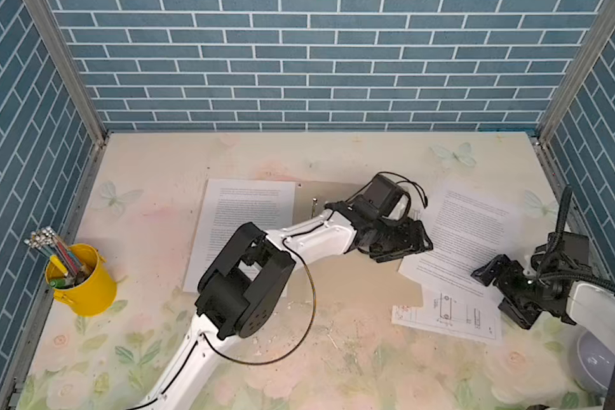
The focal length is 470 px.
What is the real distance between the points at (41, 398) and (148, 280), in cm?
26.8
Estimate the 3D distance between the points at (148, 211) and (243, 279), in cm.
53.7
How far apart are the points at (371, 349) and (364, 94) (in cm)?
62.1
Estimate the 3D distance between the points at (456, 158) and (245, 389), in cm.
74.3
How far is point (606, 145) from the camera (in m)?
1.04
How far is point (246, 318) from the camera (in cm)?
59.3
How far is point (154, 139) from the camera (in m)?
1.25
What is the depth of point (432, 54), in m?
1.10
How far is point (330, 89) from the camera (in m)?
1.17
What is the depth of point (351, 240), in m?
0.76
